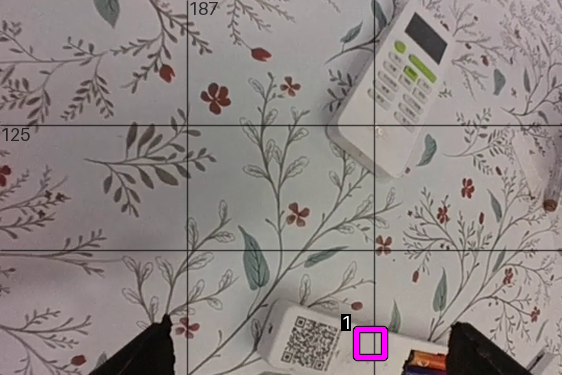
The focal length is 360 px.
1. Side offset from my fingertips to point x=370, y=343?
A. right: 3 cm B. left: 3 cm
A
